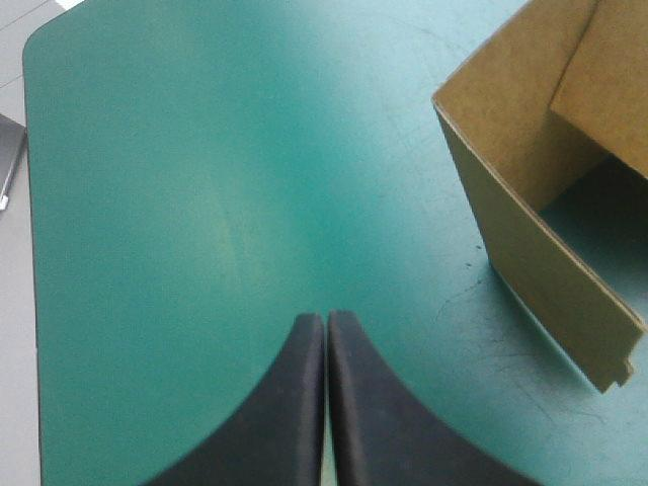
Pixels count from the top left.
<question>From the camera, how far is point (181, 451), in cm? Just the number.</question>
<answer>36.3</answer>
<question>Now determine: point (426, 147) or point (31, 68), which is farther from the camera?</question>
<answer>point (31, 68)</answer>
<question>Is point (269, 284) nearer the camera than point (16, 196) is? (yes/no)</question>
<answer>yes</answer>
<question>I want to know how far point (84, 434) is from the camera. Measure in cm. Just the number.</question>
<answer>39.4</answer>
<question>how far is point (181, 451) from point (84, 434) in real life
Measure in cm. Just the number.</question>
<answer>8.9</answer>
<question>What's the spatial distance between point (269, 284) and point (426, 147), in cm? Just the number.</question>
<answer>15.9</answer>
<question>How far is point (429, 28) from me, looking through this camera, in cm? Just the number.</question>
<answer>41.6</answer>
